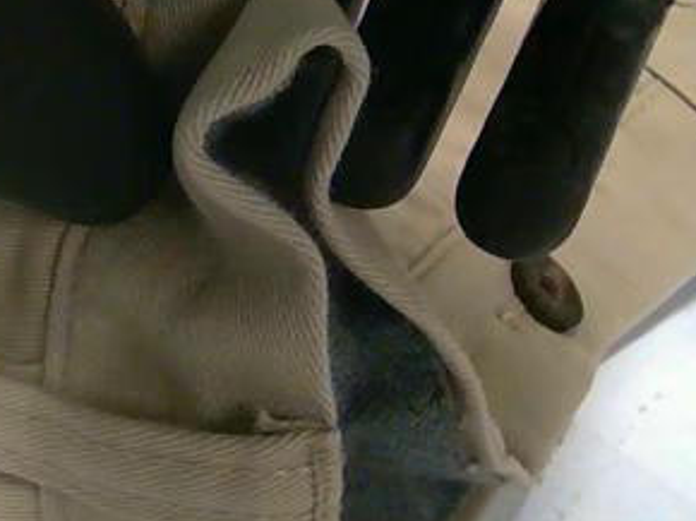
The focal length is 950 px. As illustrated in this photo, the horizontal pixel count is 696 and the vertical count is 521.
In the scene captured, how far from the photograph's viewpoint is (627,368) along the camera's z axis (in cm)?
21.2

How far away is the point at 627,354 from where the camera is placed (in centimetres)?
21.6

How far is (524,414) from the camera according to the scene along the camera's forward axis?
188mm

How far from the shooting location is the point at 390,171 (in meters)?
0.141

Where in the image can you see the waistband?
(236, 49)

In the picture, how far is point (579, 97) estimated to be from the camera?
12.7 cm

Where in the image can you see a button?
(548, 291)

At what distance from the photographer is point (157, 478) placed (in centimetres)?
11.1
